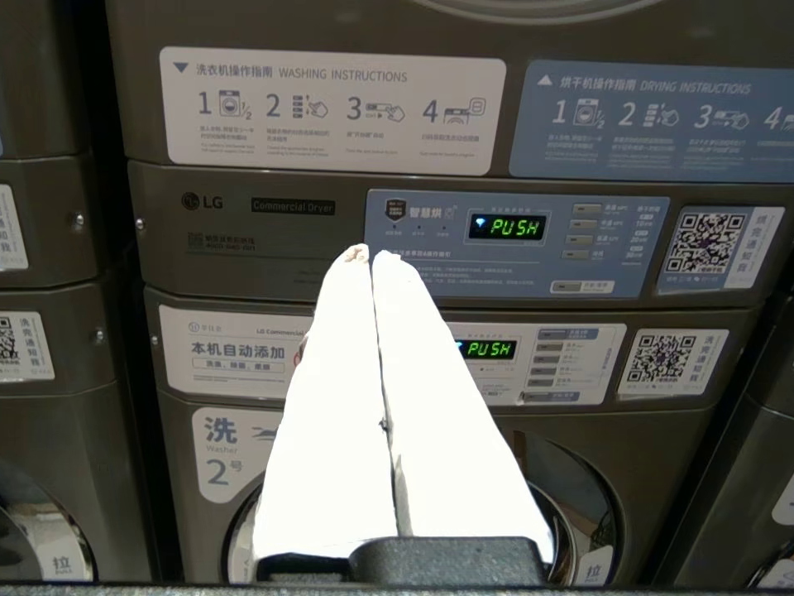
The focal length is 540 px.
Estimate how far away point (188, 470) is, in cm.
65.8
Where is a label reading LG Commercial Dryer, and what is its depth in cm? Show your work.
Pixel: (303, 110)
Edges: (163, 105), (497, 117)
Size in the image = sqrt((497 - 163)**2 + (117 - 105)**2) = 334 px
Actual size ~ 28.5 cm
Distance = focal length * actual size / size in the image = 540 * 28.5 / 334 = 46.1 cm
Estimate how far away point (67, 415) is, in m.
0.628
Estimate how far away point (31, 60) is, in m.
0.465
